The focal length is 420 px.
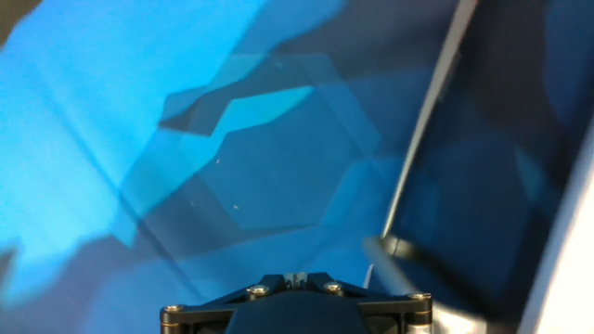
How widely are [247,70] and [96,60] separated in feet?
0.46

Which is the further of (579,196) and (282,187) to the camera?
(282,187)

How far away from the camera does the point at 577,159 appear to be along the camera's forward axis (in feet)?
0.55

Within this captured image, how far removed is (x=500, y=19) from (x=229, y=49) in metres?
0.23

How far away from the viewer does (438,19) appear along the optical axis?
402 millimetres

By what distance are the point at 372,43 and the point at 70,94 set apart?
0.29m

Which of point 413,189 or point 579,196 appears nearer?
point 579,196

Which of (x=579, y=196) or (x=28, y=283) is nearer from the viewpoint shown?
(x=579, y=196)

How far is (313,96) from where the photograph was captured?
1.327ft

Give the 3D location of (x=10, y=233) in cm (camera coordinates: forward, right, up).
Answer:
(40.7, -28.1, -5.9)

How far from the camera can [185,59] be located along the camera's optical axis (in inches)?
15.62

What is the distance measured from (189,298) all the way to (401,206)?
0.23 meters

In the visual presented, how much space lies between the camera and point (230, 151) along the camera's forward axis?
40.7cm

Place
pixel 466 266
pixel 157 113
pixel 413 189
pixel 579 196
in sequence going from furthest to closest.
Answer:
pixel 157 113 → pixel 413 189 → pixel 466 266 → pixel 579 196

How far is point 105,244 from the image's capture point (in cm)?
41.1

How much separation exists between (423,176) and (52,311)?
38.0 centimetres

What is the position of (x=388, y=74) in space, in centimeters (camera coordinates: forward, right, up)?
(40.5, 8.5, 9.5)

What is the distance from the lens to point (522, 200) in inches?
7.86

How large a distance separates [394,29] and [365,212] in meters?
0.18

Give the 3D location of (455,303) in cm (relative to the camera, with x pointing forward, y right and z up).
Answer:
(22.6, 8.3, -7.0)

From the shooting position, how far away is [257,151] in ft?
1.34

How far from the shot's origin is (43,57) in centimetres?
39.0

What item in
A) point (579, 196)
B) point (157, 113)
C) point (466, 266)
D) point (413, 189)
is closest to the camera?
point (579, 196)
